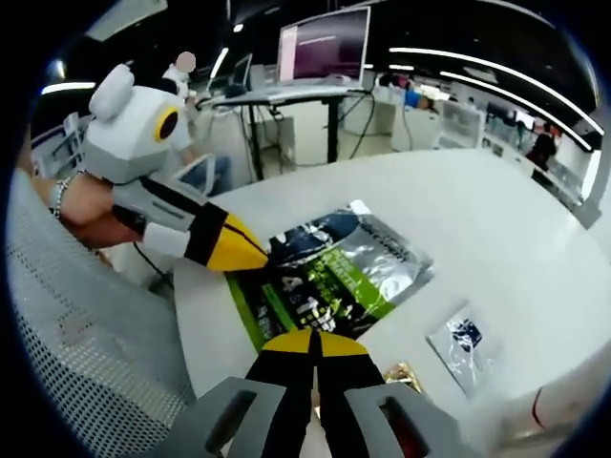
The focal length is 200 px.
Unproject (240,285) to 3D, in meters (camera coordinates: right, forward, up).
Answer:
(-0.063, 0.152, -0.038)

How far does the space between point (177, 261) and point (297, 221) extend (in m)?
0.136

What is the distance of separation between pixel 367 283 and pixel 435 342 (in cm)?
7.1

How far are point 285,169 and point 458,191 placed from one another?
1.789m

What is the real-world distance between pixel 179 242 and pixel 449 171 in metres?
0.455

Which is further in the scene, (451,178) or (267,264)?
(451,178)

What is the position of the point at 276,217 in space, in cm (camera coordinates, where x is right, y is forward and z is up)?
(-4.6, 21.9, 2.4)

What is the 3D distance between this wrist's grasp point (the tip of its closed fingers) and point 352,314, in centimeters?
1.4

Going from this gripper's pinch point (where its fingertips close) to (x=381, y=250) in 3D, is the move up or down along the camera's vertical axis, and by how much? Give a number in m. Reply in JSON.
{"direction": "up", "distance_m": 0.044}

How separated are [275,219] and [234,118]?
133.1 centimetres

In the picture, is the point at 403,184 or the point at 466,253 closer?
the point at 466,253

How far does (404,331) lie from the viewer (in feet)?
0.396

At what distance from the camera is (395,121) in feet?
7.689

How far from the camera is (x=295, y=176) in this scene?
0.968ft

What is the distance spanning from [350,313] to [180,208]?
15.5 centimetres

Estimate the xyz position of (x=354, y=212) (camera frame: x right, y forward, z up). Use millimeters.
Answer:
(40, 220, 29)

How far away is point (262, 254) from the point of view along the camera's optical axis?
0.156 m

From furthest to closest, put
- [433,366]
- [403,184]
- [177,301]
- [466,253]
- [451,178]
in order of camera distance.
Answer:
[451,178] → [403,184] → [466,253] → [177,301] → [433,366]

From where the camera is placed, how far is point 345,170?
1.015 feet

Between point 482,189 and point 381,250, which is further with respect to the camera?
point 482,189

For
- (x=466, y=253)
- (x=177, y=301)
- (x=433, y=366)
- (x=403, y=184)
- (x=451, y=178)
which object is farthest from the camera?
(x=451, y=178)

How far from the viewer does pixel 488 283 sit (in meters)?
0.141

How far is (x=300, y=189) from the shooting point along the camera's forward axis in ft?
0.868

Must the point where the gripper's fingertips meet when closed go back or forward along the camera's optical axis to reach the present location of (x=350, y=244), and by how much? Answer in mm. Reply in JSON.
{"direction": "forward", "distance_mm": 56}

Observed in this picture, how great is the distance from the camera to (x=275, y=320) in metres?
0.131

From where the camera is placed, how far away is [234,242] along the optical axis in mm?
135

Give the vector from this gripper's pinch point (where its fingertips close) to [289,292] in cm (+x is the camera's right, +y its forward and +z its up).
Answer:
(-3.3, 2.0, 1.5)
